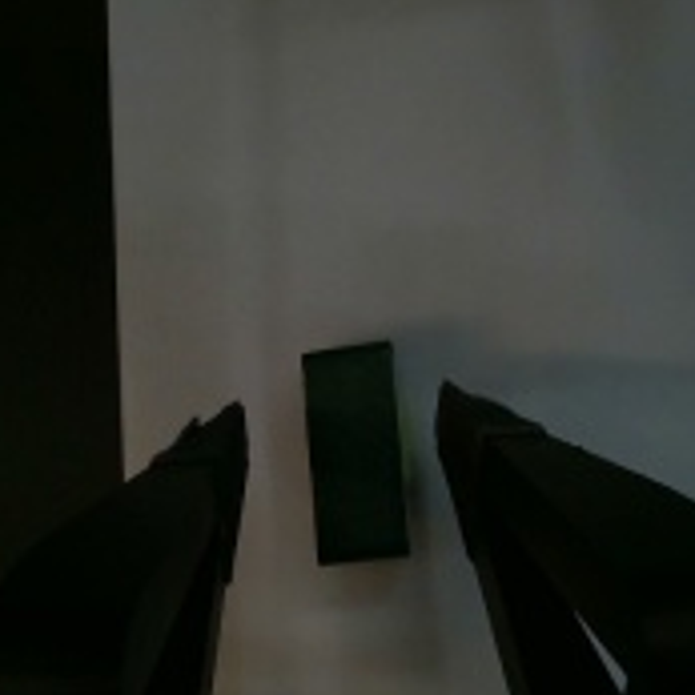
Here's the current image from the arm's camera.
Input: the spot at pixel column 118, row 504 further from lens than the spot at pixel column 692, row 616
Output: yes
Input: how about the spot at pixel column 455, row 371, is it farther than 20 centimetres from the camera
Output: no
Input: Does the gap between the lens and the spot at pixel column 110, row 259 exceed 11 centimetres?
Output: yes
